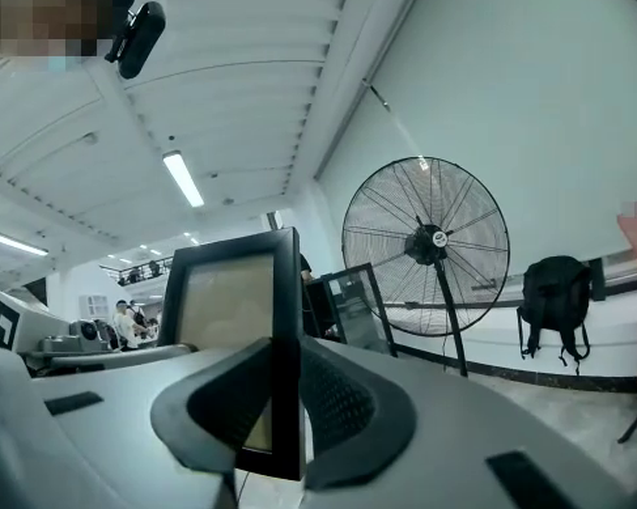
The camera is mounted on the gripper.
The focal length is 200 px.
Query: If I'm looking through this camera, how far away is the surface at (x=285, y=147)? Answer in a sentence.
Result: The camera's distance to the surface at (x=285, y=147) comes out to 2.60 m.
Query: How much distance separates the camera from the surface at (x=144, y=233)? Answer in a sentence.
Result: As far as I can tell, the surface at (x=144, y=233) is 2.97 m from the camera.
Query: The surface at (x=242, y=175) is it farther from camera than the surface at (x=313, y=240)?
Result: no
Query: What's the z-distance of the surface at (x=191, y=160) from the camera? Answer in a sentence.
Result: Along the camera's viewing axis, the surface at (x=191, y=160) is 2.04 m out.
